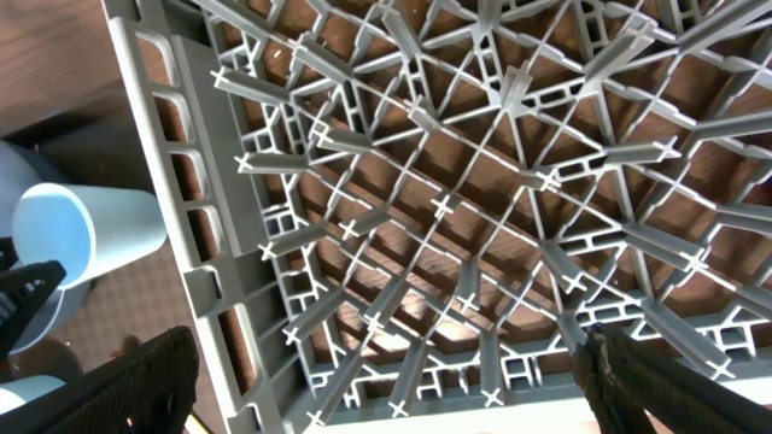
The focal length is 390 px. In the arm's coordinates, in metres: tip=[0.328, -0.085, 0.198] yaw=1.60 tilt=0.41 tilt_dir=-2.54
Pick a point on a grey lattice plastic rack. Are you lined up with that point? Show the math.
Grey lattice plastic rack: pixel (285, 299)
Going straight down, the gripper lands at: (447, 239)
Offset right in the image ≈ -0.130 m
Offset up in the image ≈ -0.053 m
Image right, in the arm's axes = (cos(yaw), sin(yaw)) = (cos(1.60), sin(1.60)) = (-0.029, 1.000)
Image up, in the arm's axes = (-sin(yaw), cos(yaw)) = (-1.000, -0.029)
Move = offset right × image right + offset up × image up = -0.130 × (-0.029, 1.000) + (-0.053) × (-1.000, -0.029) = (0.057, -0.128) m
Target = tip + move = (0.328, -0.085) + (0.057, -0.128) = (0.385, -0.213) m
Length of the move = √(0.057² + (-0.128)²) = 0.140 m
Lined up (within 0.02 m)? 0.140 ≥ 0.02, so no
